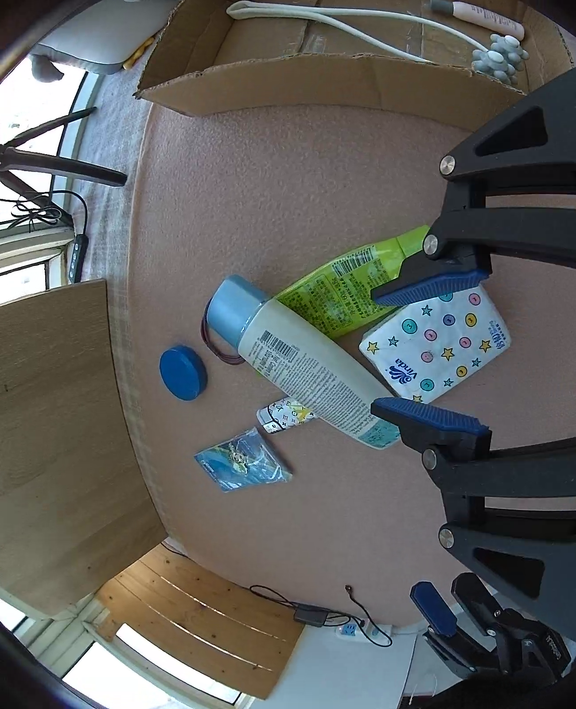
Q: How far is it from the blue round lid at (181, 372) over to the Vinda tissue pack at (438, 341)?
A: approx 19.7 centimeters
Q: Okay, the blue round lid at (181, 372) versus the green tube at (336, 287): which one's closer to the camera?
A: The green tube sits closer.
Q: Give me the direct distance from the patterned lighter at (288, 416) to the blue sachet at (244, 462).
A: They're about 8.2 centimeters apart.
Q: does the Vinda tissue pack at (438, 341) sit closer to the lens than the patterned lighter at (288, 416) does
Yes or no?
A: Yes.
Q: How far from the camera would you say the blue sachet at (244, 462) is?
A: Approximately 23.8 centimeters.
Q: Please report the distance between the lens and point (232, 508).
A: It's 29.6 centimeters away.
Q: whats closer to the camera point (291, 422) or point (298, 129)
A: The nearer one is point (298, 129).
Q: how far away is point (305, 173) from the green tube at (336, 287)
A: Just about 7.7 centimeters.
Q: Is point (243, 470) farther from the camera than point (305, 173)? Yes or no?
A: Yes.
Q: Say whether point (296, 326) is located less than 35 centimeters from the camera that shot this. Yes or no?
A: Yes.
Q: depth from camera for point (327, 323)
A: Point (327, 323) sits about 16.3 centimeters away.
